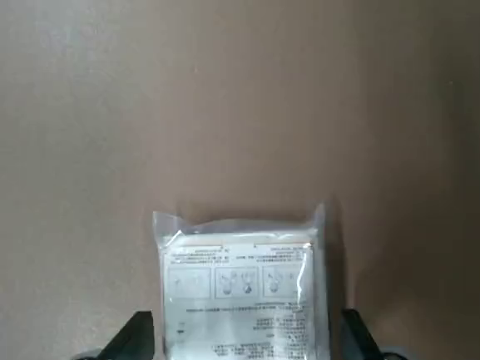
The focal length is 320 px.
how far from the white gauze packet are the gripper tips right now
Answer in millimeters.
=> 17 millimeters
